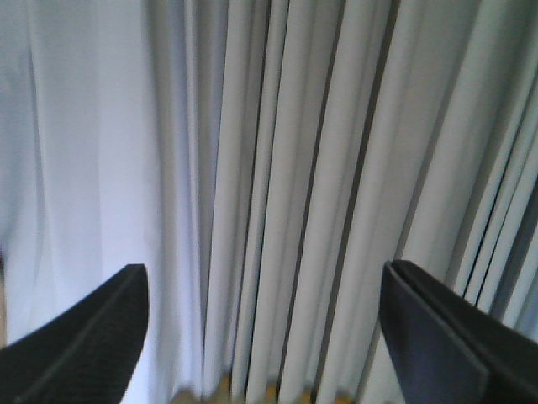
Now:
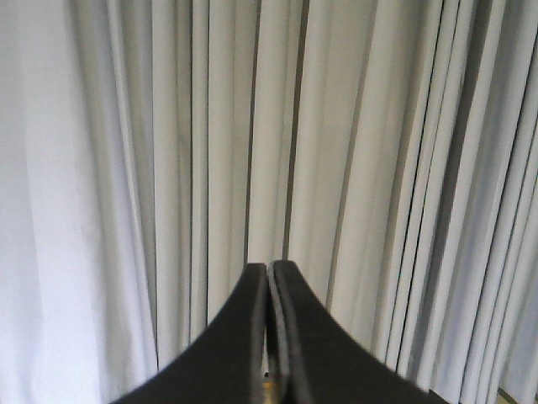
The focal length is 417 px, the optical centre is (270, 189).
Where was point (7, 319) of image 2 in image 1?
hidden
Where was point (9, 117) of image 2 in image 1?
[88, 123]
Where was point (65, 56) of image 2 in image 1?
[144, 69]
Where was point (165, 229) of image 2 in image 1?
[223, 237]
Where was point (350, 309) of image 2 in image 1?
hidden
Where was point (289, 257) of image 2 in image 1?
[343, 280]
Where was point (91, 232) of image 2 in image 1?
[154, 237]
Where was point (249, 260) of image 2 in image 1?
[302, 277]
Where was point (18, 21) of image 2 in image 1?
[102, 32]
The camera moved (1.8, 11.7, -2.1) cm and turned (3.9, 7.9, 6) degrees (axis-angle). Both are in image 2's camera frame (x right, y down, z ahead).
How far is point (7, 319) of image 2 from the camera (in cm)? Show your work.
Same point in image 1: hidden, so can't triangulate
Depth ≈ 96.7 cm
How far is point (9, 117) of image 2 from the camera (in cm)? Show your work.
Same point in image 1: (88, 123)
Lens distortion: small
Corrected for the turn = (88, 123) rotated by (-3.9, -7.9, -6) degrees = (11, 172)
Parallax in y = 172 - 117 = 55 px
Pixels from centre = 172 - 189 = -17 px
Depth = (focal length * move down - pixels from centre * move ahead) / parallax = (417 * 11.7 - (-17) * (-2.1)) / 55 = (4878.9 - 35.7) / 55 = 4843.2 / 55 = 88.1 cm
